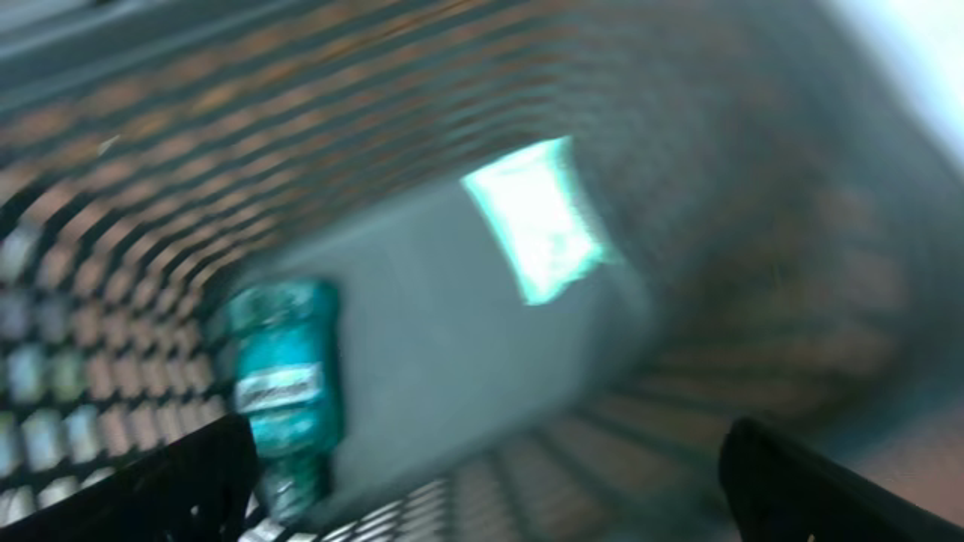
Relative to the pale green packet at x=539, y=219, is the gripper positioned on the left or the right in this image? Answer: Left
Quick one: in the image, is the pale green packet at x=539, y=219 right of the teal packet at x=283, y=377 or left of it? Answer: Right
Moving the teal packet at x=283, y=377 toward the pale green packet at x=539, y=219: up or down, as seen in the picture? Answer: Up
